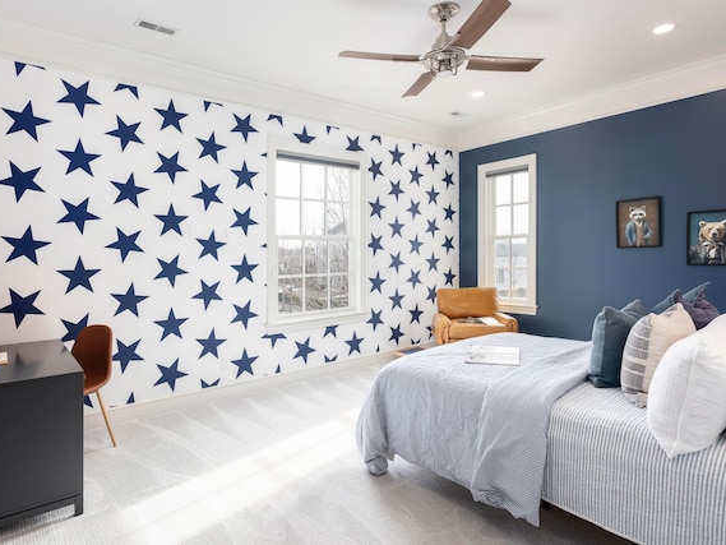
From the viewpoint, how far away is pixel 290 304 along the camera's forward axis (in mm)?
4485

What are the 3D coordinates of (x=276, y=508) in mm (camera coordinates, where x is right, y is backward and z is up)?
(-427, -2246, -1157)

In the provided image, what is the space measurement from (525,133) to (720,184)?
1.91 metres

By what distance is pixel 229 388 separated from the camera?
395 centimetres

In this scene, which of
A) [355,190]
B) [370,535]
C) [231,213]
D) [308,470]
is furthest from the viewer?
[355,190]

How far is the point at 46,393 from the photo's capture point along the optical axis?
6.89 ft

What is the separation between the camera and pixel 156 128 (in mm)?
3539

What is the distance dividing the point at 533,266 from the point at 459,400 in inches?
131

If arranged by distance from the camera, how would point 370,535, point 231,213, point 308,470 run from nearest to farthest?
point 370,535, point 308,470, point 231,213

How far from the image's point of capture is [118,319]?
11.1 ft

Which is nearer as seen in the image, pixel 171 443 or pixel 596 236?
pixel 171 443

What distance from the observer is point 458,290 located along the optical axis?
5.19 m

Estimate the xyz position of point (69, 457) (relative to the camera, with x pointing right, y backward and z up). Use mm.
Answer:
(-1395, -2147, -879)

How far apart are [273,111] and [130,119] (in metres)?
1.26

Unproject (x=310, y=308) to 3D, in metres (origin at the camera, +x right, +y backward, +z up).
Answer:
(-0.53, -4.65, -0.36)

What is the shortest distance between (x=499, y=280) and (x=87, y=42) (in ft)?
15.1

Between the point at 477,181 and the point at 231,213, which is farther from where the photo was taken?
the point at 477,181

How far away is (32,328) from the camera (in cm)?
306

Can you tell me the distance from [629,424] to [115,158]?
11.6 ft

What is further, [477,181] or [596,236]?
[477,181]

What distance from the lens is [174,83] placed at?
11.9ft

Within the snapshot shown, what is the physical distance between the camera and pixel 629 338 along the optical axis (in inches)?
81.0

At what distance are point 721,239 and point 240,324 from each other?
13.4ft
